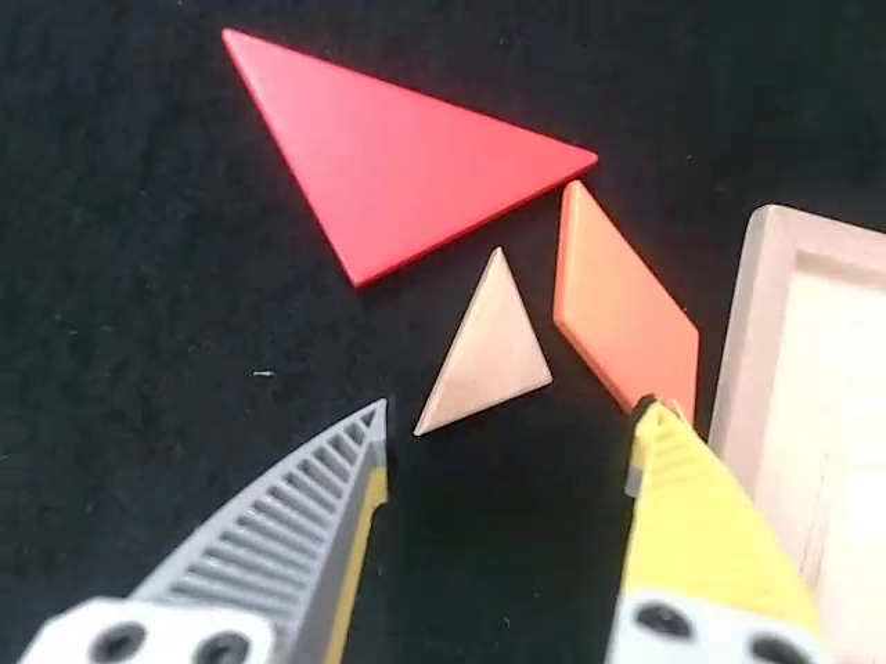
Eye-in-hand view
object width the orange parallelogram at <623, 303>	2.8 centimeters.
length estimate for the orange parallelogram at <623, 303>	5.4 centimeters.
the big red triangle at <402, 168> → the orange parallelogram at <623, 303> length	6.5 centimeters.
